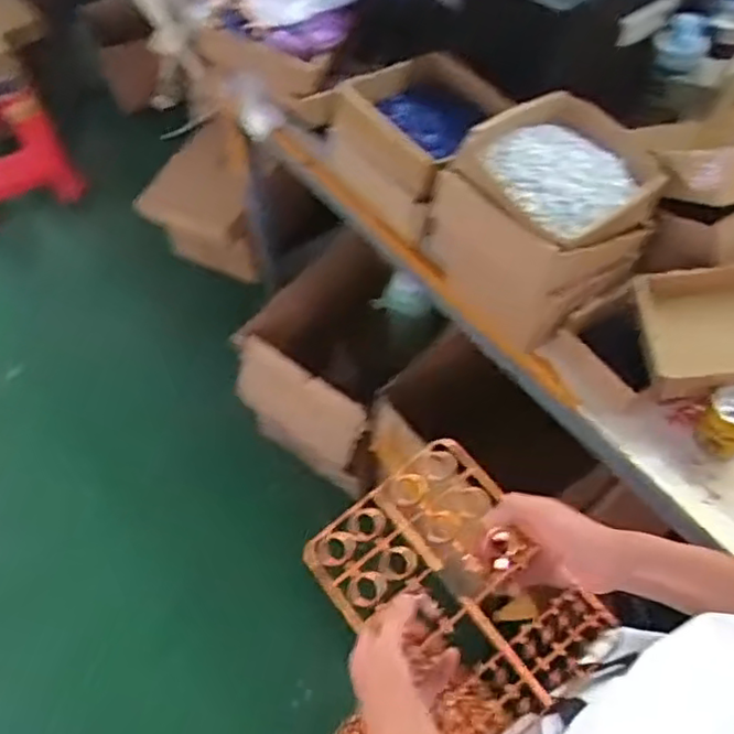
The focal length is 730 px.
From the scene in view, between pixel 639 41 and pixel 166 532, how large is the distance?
1537 millimetres

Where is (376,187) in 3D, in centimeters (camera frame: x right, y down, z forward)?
(1.3, -25.2, 102.2)

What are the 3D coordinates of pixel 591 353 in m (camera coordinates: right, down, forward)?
(0.279, -0.017, 0.905)

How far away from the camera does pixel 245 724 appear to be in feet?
5.484

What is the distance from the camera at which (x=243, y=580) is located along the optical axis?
1881mm

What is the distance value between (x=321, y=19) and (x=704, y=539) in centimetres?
90.2

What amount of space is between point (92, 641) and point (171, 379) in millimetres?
682

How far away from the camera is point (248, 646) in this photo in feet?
5.856

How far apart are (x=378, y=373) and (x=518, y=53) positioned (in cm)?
79.4

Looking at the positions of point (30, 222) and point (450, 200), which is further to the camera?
point (30, 222)

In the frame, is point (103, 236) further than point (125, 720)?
Yes

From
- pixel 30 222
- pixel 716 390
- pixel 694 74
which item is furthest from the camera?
pixel 30 222

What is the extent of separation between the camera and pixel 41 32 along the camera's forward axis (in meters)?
2.016

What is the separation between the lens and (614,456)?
914mm

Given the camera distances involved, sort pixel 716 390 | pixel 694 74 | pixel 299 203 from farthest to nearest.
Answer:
pixel 299 203, pixel 694 74, pixel 716 390

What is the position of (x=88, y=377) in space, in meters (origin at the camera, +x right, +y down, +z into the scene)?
(-0.760, 0.029, 1.985)

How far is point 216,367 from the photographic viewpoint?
2.012 m

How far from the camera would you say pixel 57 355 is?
1955 mm

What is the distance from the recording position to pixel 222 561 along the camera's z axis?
6.230 feet

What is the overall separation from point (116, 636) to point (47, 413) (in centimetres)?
56.7

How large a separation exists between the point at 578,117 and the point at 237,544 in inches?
55.76

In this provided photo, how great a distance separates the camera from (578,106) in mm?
918
